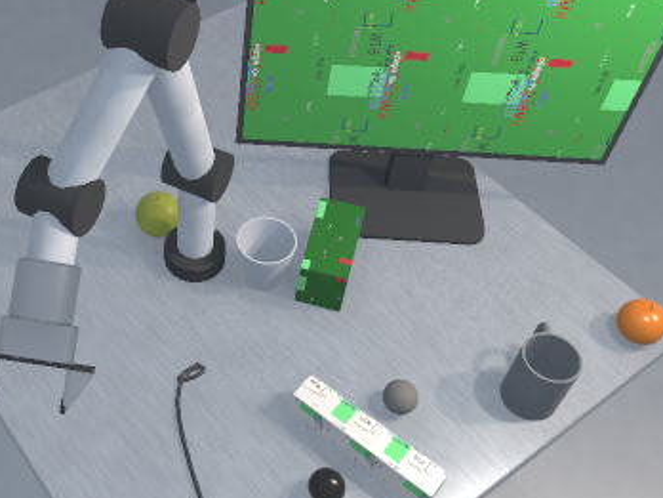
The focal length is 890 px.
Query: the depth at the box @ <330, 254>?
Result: 1.20 m
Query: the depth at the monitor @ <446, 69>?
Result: 1.19 m
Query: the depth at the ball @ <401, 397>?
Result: 1.12 m
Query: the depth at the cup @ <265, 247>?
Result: 1.26 m
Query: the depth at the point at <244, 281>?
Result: 1.25 m
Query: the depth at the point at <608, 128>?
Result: 1.28 m
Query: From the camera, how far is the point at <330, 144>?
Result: 1.28 m
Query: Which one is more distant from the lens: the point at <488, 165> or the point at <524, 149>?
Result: The point at <488, 165>
